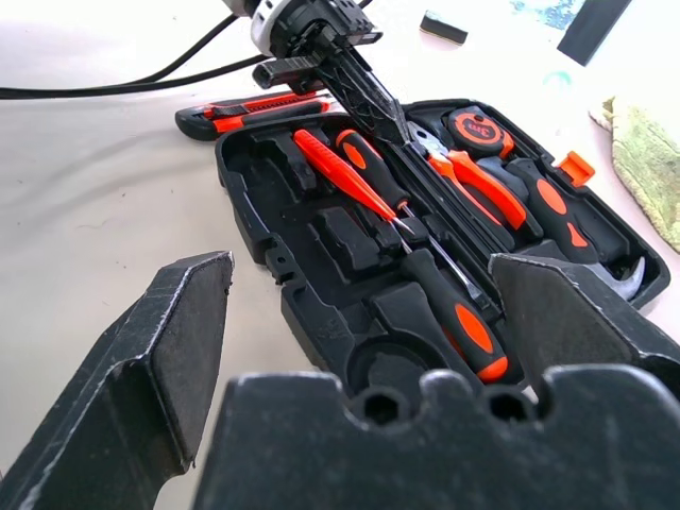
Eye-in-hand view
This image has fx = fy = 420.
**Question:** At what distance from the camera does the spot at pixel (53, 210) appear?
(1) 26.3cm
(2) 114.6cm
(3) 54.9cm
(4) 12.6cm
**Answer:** (1) 26.3cm

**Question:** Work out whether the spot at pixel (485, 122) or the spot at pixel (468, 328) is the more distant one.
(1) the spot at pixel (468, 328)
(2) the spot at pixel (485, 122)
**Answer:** (2) the spot at pixel (485, 122)

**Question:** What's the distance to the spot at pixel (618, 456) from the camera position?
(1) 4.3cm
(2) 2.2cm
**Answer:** (1) 4.3cm

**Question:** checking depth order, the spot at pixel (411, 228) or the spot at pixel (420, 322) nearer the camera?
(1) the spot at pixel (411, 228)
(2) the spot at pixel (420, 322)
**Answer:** (2) the spot at pixel (420, 322)

